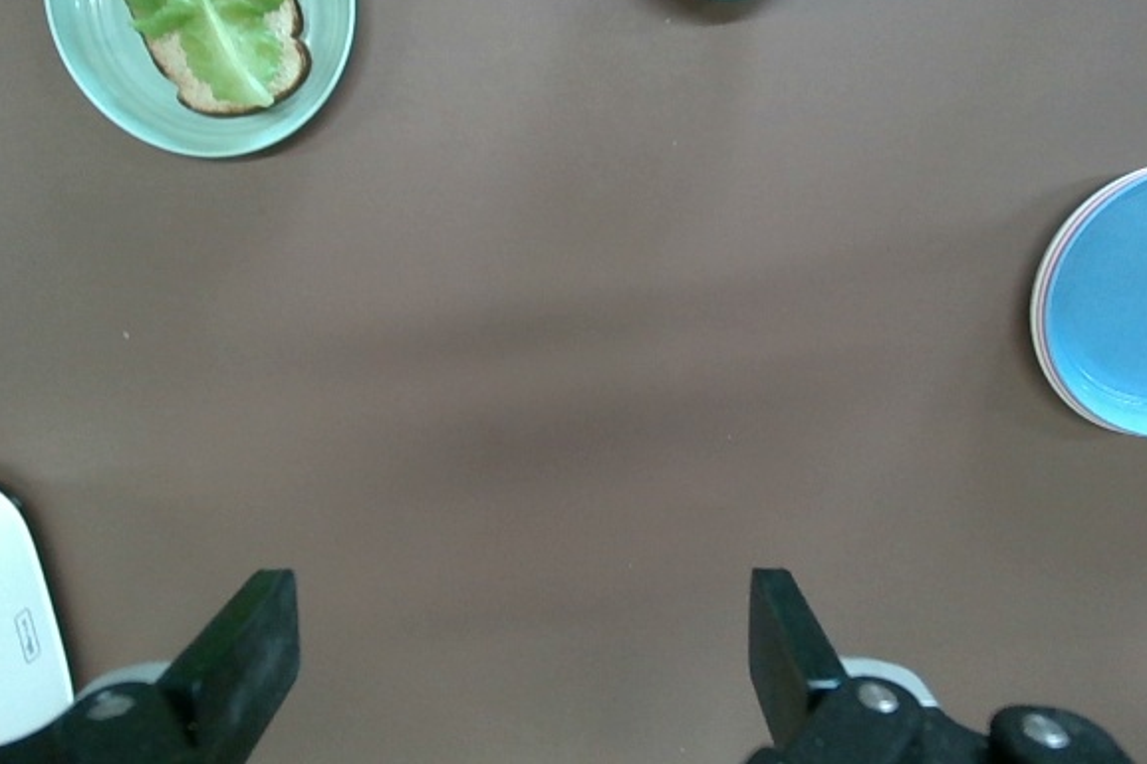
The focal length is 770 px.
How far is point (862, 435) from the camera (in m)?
0.573
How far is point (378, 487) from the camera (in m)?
0.578
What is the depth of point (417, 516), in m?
0.582
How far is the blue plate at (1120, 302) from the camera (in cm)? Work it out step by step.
Physical size ≈ 17.0 cm
Edges: (1121, 191), (1121, 429)
Size in pixels = 429 − 191 = 238 px
Distance = focal length × physical size ÷ size in pixels = 770 × 17.0 ÷ 238 = 55.0 cm
